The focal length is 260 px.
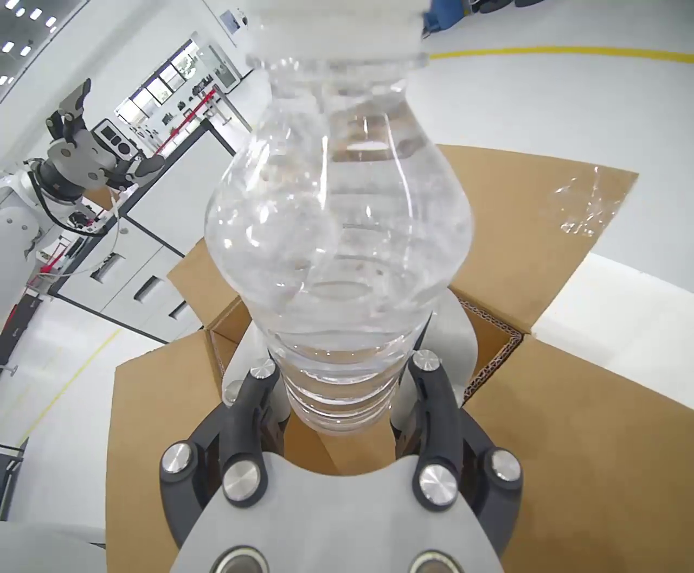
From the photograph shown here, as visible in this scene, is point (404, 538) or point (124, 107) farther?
point (124, 107)

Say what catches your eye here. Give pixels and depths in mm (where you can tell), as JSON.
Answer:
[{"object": "brown cardboard box", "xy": [542, 434], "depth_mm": 132}, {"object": "clear plastic water bottle", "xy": [336, 233]}, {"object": "white rounded table", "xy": [623, 304], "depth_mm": 274}]

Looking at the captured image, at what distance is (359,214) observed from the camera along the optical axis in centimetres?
6.2

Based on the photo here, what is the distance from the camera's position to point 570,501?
11.0 cm

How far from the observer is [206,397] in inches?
10.98

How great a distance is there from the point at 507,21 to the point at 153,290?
3.263 metres

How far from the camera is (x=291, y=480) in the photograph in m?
0.061

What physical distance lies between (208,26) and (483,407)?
19.089 ft

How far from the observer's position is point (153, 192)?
28.51 inches

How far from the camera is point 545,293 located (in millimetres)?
169

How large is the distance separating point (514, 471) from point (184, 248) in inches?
38.61

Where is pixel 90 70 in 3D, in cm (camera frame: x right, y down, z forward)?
(-365.3, -317.4, 327.8)

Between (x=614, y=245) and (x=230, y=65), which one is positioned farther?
(x=230, y=65)

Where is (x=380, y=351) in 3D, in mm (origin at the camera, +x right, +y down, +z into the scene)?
(12, 21, 86)

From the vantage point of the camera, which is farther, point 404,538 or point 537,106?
point 537,106

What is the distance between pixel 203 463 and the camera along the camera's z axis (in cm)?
6.8

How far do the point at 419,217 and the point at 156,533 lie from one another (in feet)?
0.952

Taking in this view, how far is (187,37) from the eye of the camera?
359.8 cm
